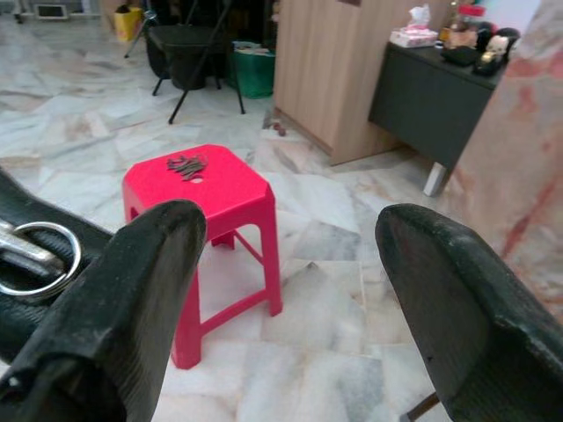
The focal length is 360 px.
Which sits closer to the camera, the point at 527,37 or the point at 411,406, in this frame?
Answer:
The point at 527,37
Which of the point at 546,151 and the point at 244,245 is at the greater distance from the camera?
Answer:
The point at 244,245
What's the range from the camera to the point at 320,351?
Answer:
~944 mm
